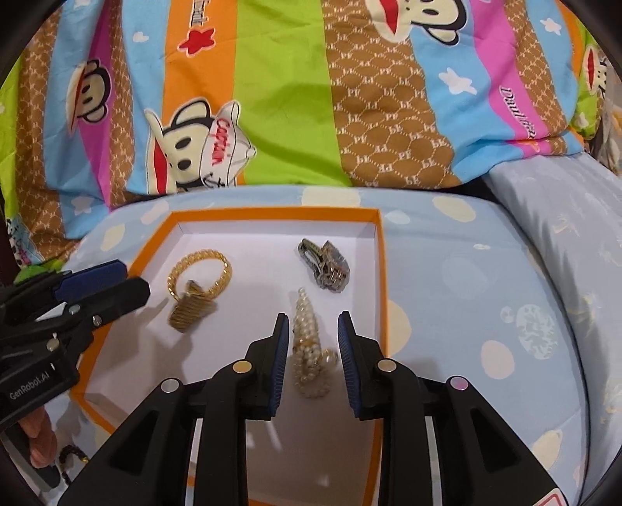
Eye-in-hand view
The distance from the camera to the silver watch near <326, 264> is 173 mm.
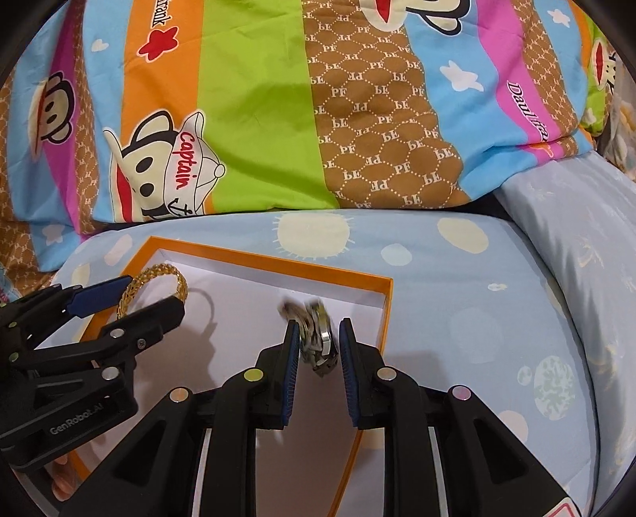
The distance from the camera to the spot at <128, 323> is 88 mm.
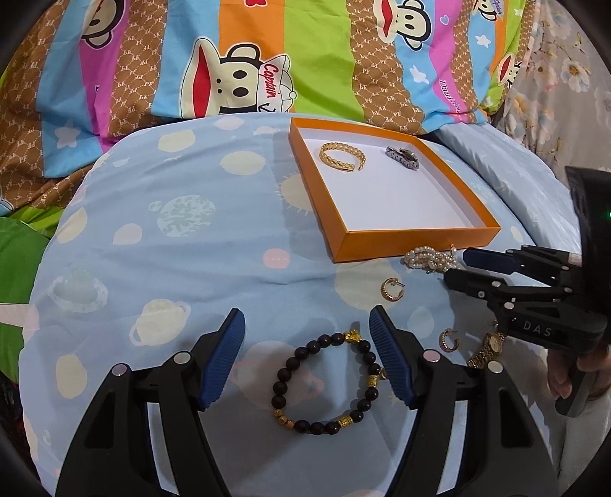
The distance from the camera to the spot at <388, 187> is 252 mm.
